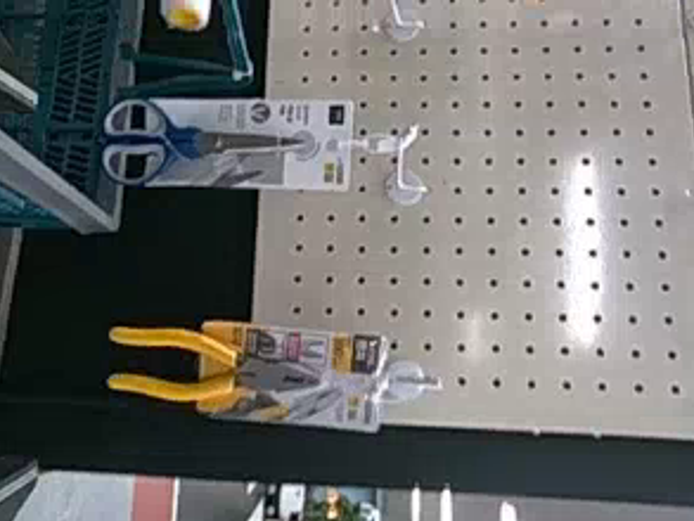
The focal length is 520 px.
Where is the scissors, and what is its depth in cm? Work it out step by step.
Pixel: (145, 143)
Edges: (103, 142), (304, 142)
Span in pixels = 304 − 103 = 201 px
True span ≈ 16.6 cm
Distance = focal length × true span / span in pixels = 520 × 16.6 / 201 = 42.9 cm
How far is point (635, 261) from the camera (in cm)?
44.5
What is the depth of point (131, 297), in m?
0.51
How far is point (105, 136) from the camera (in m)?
0.42
